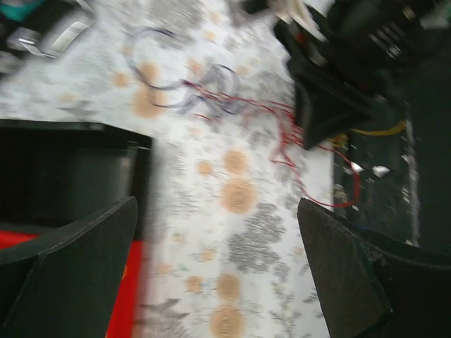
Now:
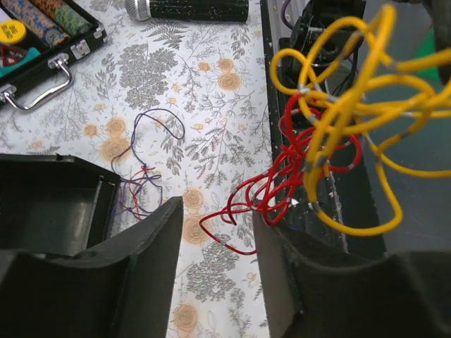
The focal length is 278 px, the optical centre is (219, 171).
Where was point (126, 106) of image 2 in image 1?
[156, 47]
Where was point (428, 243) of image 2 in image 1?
out of view
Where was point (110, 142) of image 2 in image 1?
[141, 94]
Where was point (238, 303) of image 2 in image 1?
[282, 277]
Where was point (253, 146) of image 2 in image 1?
hidden
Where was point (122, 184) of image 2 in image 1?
[157, 143]
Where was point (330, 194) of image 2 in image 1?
[403, 158]
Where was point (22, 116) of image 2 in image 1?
[48, 65]
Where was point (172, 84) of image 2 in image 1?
[208, 12]
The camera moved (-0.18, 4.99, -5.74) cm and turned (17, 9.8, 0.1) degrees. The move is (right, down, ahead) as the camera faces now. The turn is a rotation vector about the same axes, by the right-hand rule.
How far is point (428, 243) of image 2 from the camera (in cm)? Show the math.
Match in image 1: out of view, so can't triangulate
Depth by eye ≈ 36.5 cm
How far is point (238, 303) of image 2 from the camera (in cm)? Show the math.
Match in image 1: (282, 277)
Lens distortion: small
Corrected for the turn = (282, 277) rotated by (-17, -9.8, -0.1) degrees = (240, 382)
Parallax in y = 382 − 303 = 79 px
Pixels from centre = 382 − 171 = 211 px
Depth = (focal length × move down − pixels from centre × move ahead) / parallax = (278 × 4.99 − 211 × (-5.74)) / 79 = (1387.22 − (-1211.14)) / 79 = 2598.36 / 79 = 32.9 cm
